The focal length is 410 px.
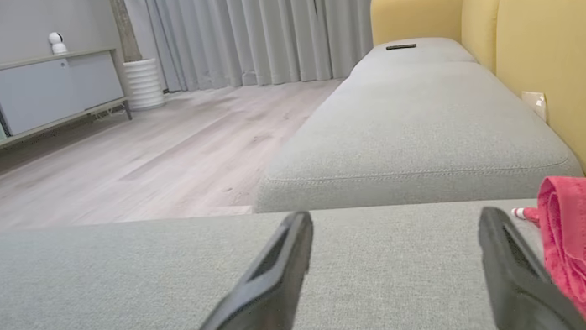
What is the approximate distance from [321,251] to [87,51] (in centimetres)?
293.0

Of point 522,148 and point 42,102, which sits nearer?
point 522,148

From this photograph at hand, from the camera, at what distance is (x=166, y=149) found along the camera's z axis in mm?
2329

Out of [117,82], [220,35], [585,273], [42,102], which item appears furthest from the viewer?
[220,35]

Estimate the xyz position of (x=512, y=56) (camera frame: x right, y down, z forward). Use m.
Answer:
(0.665, -0.339, 1.177)

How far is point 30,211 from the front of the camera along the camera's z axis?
1795mm

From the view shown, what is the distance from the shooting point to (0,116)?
2.364m

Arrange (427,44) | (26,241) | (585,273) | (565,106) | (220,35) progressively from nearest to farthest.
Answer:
(585,273) < (26,241) < (565,106) < (427,44) < (220,35)

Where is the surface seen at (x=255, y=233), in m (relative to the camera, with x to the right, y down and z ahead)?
(-0.036, 0.070, 0.438)

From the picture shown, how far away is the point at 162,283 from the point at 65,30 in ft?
11.036

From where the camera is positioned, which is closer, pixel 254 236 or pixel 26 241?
pixel 254 236

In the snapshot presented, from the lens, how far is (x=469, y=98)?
0.896 metres

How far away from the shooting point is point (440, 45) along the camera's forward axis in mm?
2032

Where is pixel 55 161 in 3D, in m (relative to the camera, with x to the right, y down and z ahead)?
(-1.204, -0.010, 2.462)

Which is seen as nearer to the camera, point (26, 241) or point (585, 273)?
point (585, 273)

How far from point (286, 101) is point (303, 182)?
8.261ft

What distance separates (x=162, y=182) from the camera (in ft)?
6.036

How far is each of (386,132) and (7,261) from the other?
55.2 centimetres

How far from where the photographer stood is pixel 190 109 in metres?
3.339

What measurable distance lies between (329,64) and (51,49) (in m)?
2.017

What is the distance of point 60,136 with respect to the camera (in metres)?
3.035

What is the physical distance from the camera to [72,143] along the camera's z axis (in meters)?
2.798

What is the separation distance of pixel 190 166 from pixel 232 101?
1.539m
